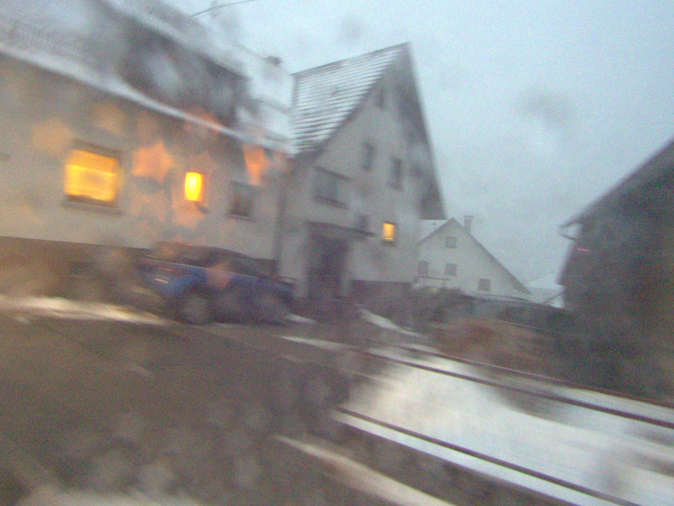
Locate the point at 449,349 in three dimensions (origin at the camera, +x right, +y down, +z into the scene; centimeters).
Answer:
(166, 137, 621)

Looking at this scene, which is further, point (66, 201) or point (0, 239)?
point (66, 201)

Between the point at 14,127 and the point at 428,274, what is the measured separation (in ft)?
121

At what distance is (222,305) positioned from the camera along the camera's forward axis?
8623 mm

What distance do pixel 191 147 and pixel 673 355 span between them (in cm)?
1192

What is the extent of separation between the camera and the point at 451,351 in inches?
246

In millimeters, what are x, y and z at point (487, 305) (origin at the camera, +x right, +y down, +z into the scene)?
(2132, 720, 6029)

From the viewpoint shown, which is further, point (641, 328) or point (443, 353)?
point (641, 328)

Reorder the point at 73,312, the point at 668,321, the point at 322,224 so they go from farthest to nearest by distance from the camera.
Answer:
the point at 322,224 → the point at 668,321 → the point at 73,312

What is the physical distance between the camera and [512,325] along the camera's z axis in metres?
5.70

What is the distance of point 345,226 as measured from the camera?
1511 cm

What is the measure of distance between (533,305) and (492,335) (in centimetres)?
65

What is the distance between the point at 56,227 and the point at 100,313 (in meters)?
2.26

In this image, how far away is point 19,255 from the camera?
799cm

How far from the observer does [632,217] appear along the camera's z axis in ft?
39.5

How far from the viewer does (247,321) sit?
9.97m

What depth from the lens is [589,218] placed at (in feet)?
48.6

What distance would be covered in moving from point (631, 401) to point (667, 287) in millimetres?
3017

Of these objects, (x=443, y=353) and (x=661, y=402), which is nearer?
(x=443, y=353)

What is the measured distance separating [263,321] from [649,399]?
840 cm

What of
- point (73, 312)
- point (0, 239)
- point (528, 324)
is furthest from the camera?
point (0, 239)

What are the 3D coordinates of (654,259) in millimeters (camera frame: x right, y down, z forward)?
(7408, 148, 10100)

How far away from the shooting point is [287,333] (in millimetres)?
9244
